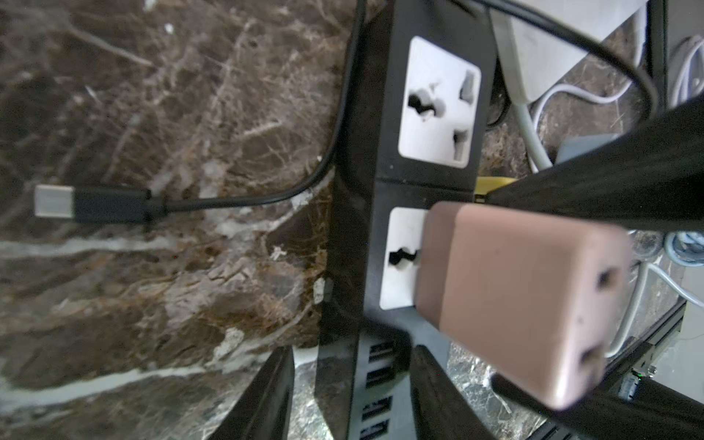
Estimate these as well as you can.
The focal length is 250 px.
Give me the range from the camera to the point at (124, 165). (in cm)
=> Approximately 7.2cm
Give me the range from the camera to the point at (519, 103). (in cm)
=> Approximately 12.8cm
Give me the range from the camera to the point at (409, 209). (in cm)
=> Approximately 8.4cm
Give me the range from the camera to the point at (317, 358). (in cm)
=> Approximately 11.1cm
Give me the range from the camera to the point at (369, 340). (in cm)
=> Approximately 8.5cm
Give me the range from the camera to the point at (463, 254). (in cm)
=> Approximately 7.4cm
